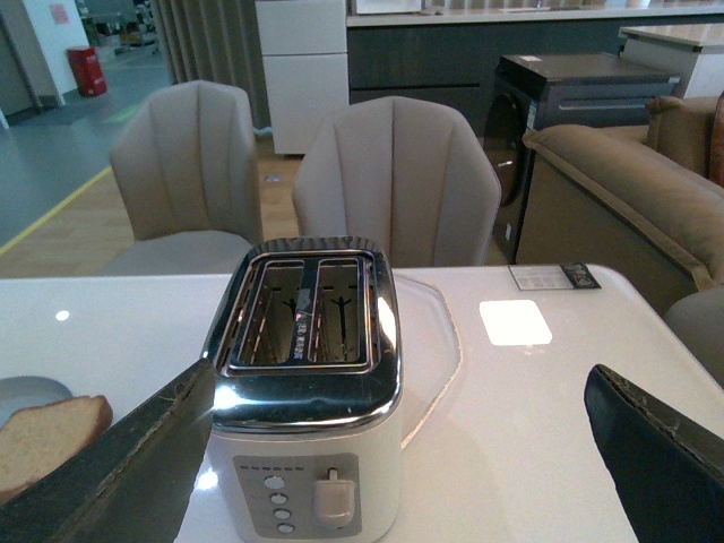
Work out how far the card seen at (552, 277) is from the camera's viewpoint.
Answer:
The scene depth at the card seen at (552, 277) is 75.3 centimeters.
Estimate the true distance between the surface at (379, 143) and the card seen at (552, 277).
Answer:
The direct distance between the surface at (379, 143) and the card seen at (552, 277) works out to 56.1 centimeters.
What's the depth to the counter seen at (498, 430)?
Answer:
The distance from the camera to the counter seen at (498, 430) is 50.5 centimeters.
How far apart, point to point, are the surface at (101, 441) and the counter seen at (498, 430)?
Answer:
A straight line from the surface at (101, 441) to the counter seen at (498, 430) would be 49.7 centimeters long.
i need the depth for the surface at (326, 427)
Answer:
The scene depth at the surface at (326, 427) is 28.9 centimeters.
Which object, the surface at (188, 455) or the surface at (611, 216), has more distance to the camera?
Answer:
Of the surface at (188, 455) and the surface at (611, 216), the more distant from the viewpoint is the surface at (611, 216).
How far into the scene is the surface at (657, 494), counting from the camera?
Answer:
From the look of it, the surface at (657, 494) is 7.9 centimeters from the camera.
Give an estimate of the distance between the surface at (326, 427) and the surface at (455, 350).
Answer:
A string stretched from the surface at (326, 427) to the surface at (455, 350) would measure 35.8 centimeters.
